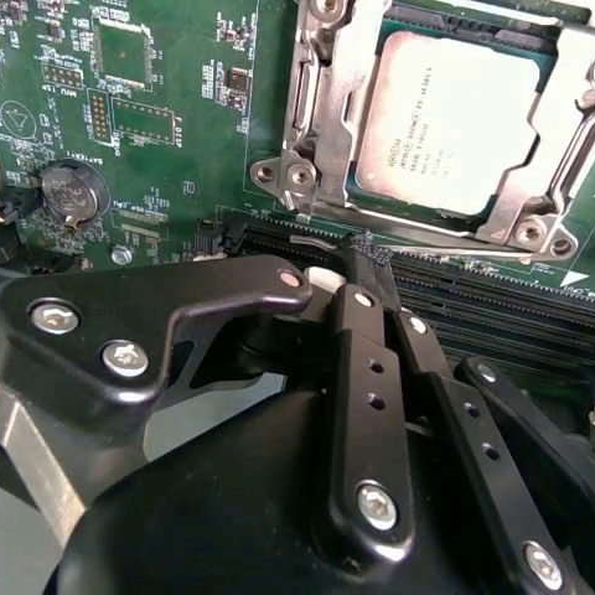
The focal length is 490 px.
- Where would the flat square cpu be in the camera's coordinate system (x right, y down, z forward)? Give x, y, z in inches.
= (1.4, -1.8, 5.0)
- Please state where the round silver coin battery is relative to the camera as three numbers (x, y, z) in inches, using axes x right, y down, z forward.
= (-3.4, -1.4, 6.5)
